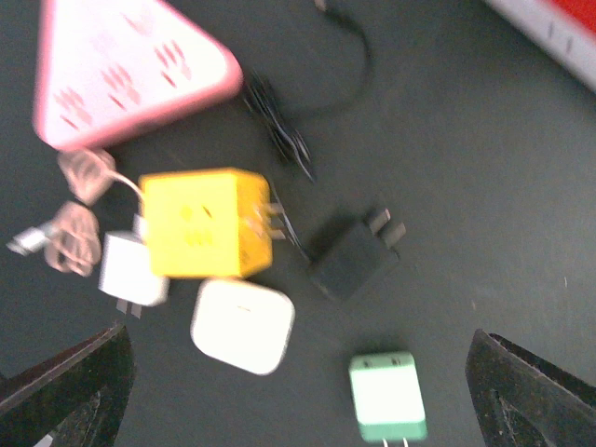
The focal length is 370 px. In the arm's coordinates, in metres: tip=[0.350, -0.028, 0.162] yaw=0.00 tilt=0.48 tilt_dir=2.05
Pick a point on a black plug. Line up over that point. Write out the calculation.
Black plug: at (365, 247)
Going straight down, the gripper lands at: (352, 275)
Gap right in the picture ≈ 0.007 m
Gap up in the picture ≈ 0.017 m
Picture right, in the arm's axes = (cos(yaw), sin(yaw)) = (cos(0.00), sin(0.00)) = (1.000, 0.000)
Picture up, in the arm's axes = (-sin(yaw), cos(yaw)) = (0.000, 1.000)
Move = gap right × picture right + gap up × picture up = 0.007 × (1.000, 0.000) + 0.017 × (0.000, 1.000) = (0.007, 0.017) m
Target = tip + move = (0.350, -0.028) + (0.007, 0.017) = (0.357, -0.011) m
Length of the move = √(0.007² + 0.017²) = 0.018 m
Lined up already (within 0.02 m)? 0.018 < 0.02, so yes
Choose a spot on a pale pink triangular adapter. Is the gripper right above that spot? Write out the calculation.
Pale pink triangular adapter: at (125, 67)
Going straight down, the gripper lands at: (352, 275)
Gap right in the picture ≈ -0.150 m
Gap up in the picture ≈ 0.135 m
Picture right, in the arm's axes = (cos(yaw), sin(yaw)) = (cos(0.00), sin(0.00)) = (1.000, 0.000)
Picture up, in the arm's axes = (-sin(yaw), cos(yaw)) = (0.000, 1.000)
Move = gap right × picture right + gap up × picture up = -0.150 × (1.000, 0.000) + 0.135 × (0.000, 1.000) = (-0.150, 0.135) m
Target = tip + move = (0.350, -0.028) + (-0.150, 0.135) = (0.200, 0.107) m
Length of the move = √((-0.150)² + 0.135²) = 0.202 m
Lined up (within 0.02 m)? 0.202 ≥ 0.02, so no
